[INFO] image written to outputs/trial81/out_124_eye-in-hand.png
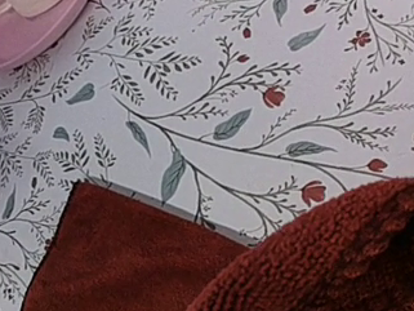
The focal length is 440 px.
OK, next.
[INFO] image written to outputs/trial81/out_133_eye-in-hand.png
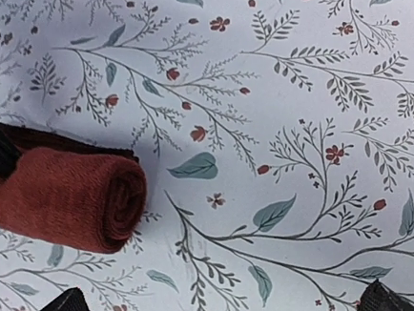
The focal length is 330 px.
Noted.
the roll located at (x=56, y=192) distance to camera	16.9 cm
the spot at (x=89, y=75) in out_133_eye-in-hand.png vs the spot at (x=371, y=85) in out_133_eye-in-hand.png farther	the spot at (x=89, y=75) in out_133_eye-in-hand.png
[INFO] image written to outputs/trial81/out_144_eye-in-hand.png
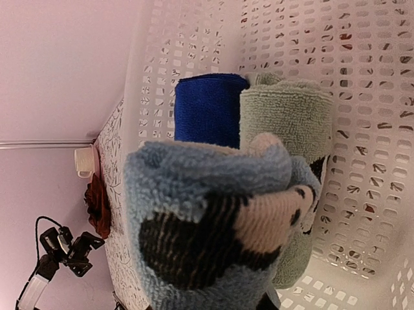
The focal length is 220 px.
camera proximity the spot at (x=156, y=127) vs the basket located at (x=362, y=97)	the basket located at (x=362, y=97)
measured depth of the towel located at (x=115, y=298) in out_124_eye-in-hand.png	27.4 cm
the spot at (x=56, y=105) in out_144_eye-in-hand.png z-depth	53.0 cm
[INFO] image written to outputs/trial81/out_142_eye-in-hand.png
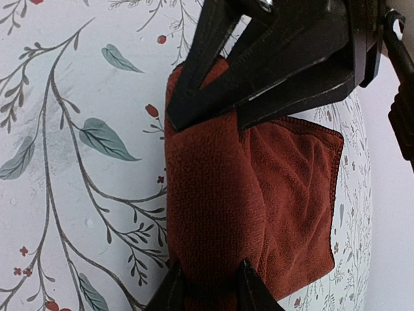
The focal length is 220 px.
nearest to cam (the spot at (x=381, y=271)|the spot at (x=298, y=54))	the spot at (x=298, y=54)
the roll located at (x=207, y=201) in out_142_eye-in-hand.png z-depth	8.1 cm
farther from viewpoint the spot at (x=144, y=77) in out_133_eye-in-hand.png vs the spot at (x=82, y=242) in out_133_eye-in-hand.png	the spot at (x=144, y=77) in out_133_eye-in-hand.png
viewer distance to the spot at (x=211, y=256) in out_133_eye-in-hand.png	20.3 cm
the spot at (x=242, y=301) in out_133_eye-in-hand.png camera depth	19.2 cm
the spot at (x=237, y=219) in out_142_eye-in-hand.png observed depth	8.3 cm
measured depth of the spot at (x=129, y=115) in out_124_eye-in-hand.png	34.0 cm
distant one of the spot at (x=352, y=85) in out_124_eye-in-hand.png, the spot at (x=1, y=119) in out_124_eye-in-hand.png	the spot at (x=1, y=119) in out_124_eye-in-hand.png
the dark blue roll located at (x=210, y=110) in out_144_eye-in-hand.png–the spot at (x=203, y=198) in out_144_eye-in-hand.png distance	12.4 cm
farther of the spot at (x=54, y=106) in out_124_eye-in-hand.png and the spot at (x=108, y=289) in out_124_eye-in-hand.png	the spot at (x=54, y=106) in out_124_eye-in-hand.png
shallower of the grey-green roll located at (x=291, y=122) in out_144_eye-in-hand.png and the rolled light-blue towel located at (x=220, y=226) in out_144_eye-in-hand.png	the rolled light-blue towel
